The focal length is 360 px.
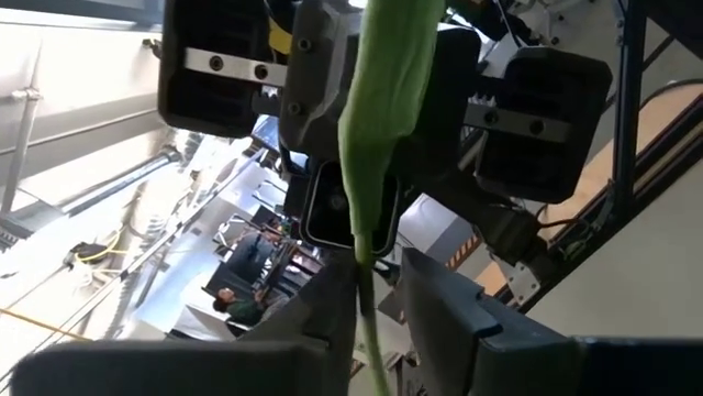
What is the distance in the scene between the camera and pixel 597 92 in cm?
14.4

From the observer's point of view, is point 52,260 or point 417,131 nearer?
point 417,131

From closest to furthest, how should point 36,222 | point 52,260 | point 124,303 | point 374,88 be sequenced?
point 374,88
point 36,222
point 52,260
point 124,303

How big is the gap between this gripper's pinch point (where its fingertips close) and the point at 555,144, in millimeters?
102

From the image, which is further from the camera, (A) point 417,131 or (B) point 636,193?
(B) point 636,193

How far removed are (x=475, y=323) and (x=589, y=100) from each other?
129 mm

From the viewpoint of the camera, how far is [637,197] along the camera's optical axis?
1.719ft

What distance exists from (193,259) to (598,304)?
5.070m

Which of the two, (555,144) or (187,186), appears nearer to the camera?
(555,144)

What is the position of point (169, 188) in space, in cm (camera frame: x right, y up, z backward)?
(-247.2, 17.1, -473.9)

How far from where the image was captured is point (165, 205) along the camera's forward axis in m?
4.725

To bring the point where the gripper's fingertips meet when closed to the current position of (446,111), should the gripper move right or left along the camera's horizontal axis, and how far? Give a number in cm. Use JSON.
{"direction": "right", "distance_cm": 2.6}

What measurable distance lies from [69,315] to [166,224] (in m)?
1.443

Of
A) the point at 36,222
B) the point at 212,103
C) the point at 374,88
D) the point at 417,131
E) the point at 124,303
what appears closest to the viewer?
the point at 374,88

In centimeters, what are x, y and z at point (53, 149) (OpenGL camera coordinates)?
(-252.8, 43.9, -295.4)

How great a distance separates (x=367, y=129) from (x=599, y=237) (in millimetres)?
600

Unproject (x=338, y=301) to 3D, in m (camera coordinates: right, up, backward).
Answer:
(-0.003, -0.020, -0.069)

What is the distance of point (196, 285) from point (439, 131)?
5.176 m

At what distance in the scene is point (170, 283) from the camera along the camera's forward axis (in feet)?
15.494

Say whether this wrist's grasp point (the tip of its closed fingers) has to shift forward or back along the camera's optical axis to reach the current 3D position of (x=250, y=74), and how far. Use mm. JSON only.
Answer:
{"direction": "forward", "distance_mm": 41}

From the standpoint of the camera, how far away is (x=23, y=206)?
9.664ft

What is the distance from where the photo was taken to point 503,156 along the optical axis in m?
0.164

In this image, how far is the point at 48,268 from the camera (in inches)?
134.00

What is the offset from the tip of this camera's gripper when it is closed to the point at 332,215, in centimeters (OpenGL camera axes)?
(-2.1, 1.2, -7.1)

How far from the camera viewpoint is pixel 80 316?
12.716ft

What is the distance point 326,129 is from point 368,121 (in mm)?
52

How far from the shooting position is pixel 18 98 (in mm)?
2370
